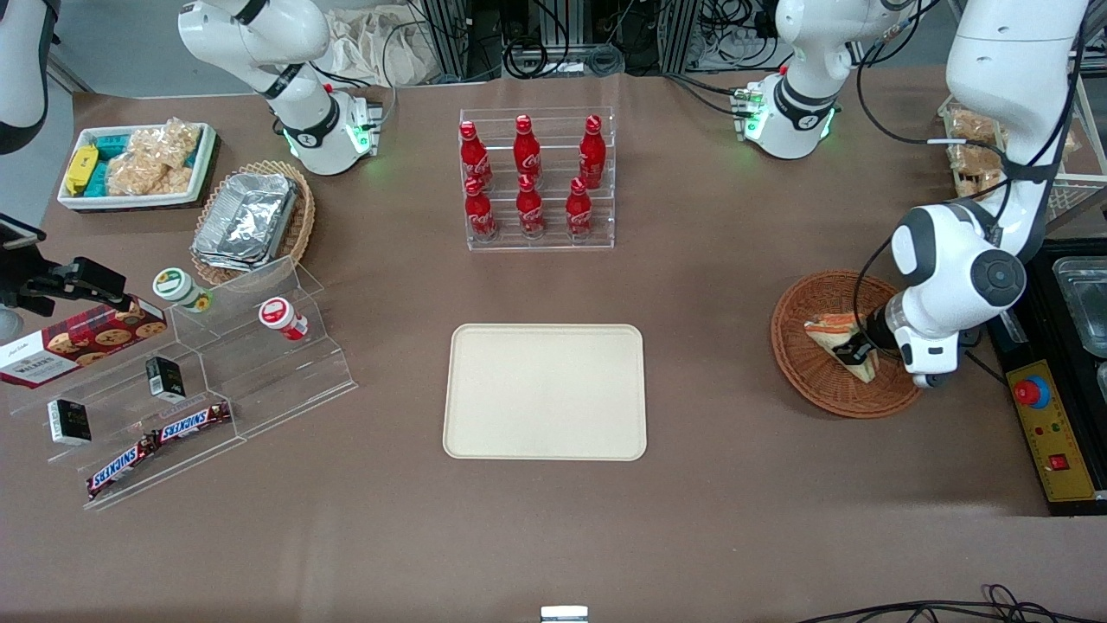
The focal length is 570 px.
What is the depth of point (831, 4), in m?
0.91
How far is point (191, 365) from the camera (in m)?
1.12
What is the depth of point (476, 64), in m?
2.36
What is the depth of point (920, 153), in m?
1.24
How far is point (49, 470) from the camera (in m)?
1.07
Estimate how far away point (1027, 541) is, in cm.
94.8
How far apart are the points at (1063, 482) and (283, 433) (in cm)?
135.6
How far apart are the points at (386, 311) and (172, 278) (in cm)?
36.7
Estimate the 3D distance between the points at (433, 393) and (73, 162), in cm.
97.0
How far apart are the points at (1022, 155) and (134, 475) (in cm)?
148.0
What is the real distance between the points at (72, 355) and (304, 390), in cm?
36.4
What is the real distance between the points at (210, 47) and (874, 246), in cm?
129.3
